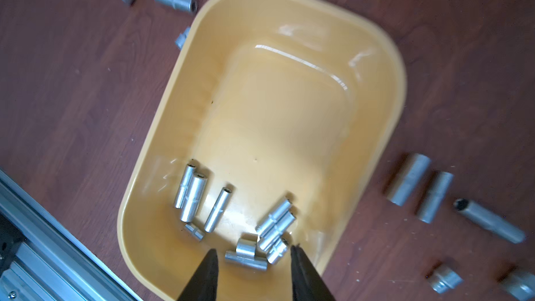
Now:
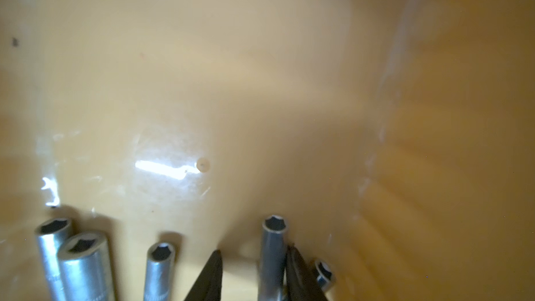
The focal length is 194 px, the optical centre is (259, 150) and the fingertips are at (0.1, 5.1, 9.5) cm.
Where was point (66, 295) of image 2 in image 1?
[186, 193]
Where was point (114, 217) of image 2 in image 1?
[212, 171]
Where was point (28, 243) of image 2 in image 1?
[180, 169]
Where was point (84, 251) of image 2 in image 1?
[200, 178]
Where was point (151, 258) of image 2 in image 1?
[223, 190]
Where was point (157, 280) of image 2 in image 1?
[222, 200]
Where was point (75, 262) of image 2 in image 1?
[197, 179]
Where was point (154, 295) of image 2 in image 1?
[218, 208]
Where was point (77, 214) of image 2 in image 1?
[199, 165]
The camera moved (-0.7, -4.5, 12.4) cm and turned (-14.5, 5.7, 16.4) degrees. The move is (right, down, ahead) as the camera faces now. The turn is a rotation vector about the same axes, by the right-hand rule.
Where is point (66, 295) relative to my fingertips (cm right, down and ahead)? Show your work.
In image 1: (186, 193)
Lens distortion: small
Without the rotation = (186, 193) rotated by (14.5, -5.7, -16.4) degrees = (175, 166)
Parallax in y = 166 − 295 = -129 px
Pixels from centre = 166 − 150 = 16 px
Depth = (focal length × move down − pixels from centre × move ahead) ÷ parallax = (194 × (-4.5) − 16 × 12.4) ÷ (-129) = (-873 − 198.4) ÷ (-129) = -1071.4 ÷ (-129) = 8.3 cm
Right of the camera ≈ -8.3 cm
Down from the camera ≈ 5.8 cm
From the fingertips = (right, down, depth) − fingertips = (-8.3, 5.8, 8.3) − (0.1, 5.1, 9.5) = (-8.4, 0.7, -1.2) cm
Would closing now pinch that exact spot? no
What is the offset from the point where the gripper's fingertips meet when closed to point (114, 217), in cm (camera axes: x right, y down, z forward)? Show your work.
In image 1: (212, 171)
Lens distortion: small
Without the rotation = (212, 171) rotated by (14.5, -5.7, -16.4) degrees = (192, 138)
Parallax in y = 138 − 217 = -79 px
Pixels from centre = 138 − 150 = -12 px
Depth = (focal length × move down − pixels from centre × move ahead) ÷ parallax = (194 × (-4.5) − (-12) × 12.4) ÷ (-79) = (-873 − (-148.8)) ÷ (-79) = -724.2 ÷ (-79) = 9.2 cm
Right of the camera ≈ -6.8 cm
Down from the camera ≈ 2.9 cm
From the fingertips = (right, down, depth) − fingertips = (-6.8, 2.9, 9.2) − (0.1, 5.1, 9.5) = (-6.9, -2.2, -0.3) cm
Would closing now pinch that exact spot? no
